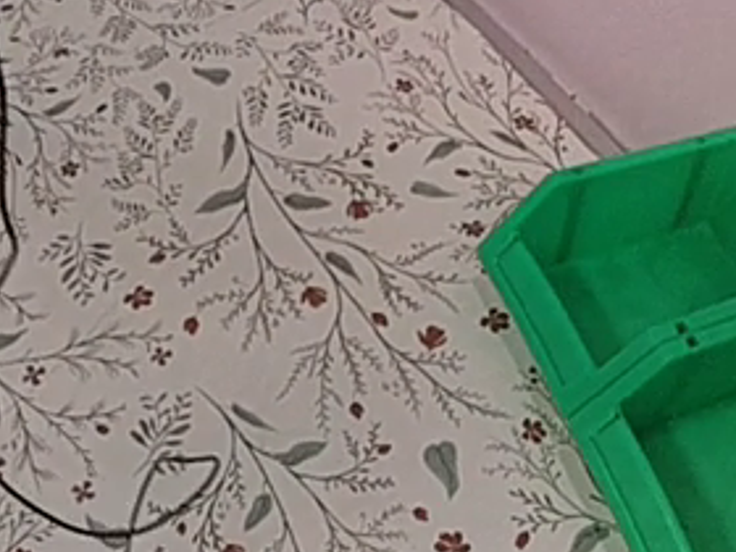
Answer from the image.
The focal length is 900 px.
Depth comparison of the spot at (30, 240) and the spot at (201, 67): the farther is the spot at (201, 67).
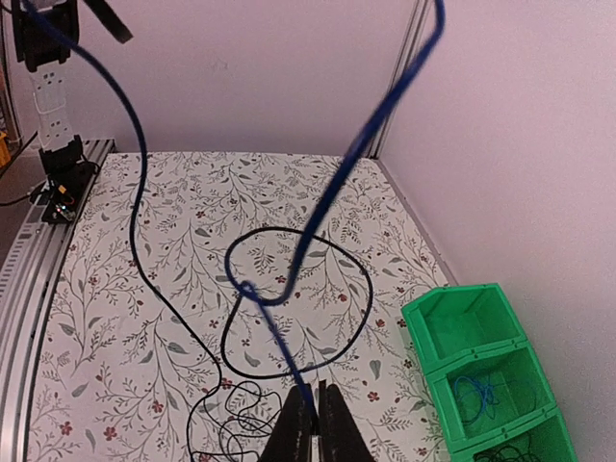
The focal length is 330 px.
Depth comparison of the spot at (75, 225) and the spot at (555, 363): the farther is the spot at (75, 225).
